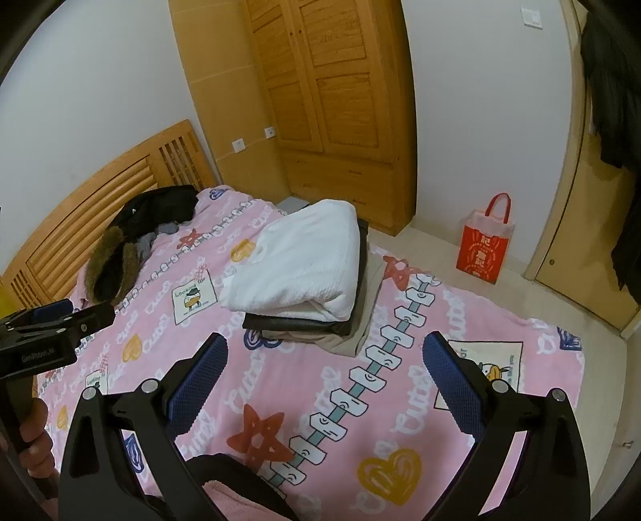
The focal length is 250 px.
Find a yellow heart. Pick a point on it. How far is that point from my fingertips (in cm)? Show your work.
Where the fingertips would meet: pixel (324, 331), depth ≈ 12.9 cm
Yellow heart: pixel (245, 247), depth ≈ 88.8 cm
Ahead = object depth − fingertip depth = 88.8 − 12.9 = 75.9 cm
Right of the fingertips ≈ -28.8 cm
Down from the fingertips ≈ -9.8 cm
Total distance = √(ahead² + right² + down²) = √(75.9² + (-28.8)² + (-9.8)²) = 81.8 cm
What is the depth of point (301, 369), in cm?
51.1
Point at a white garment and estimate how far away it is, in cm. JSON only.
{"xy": [301, 270], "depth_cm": 47.7}
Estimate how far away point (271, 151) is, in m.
1.689
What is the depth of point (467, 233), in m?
0.992
